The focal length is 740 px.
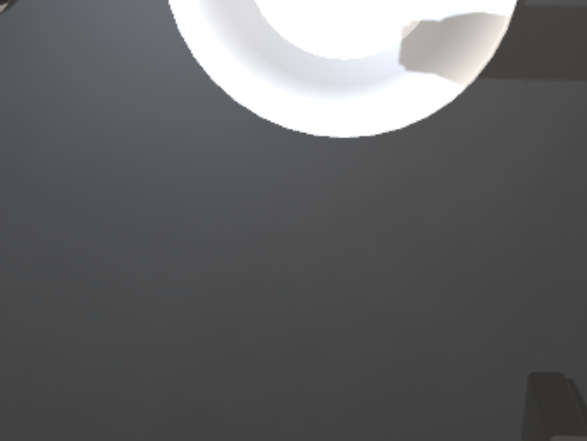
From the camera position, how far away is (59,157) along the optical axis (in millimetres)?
462

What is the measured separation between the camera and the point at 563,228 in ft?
1.49

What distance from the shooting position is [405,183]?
449 millimetres

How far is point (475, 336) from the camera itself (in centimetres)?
49.3

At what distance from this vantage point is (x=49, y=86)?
1.453ft

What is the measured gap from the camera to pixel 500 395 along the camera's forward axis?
1.680ft

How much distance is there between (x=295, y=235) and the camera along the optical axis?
18.56 inches
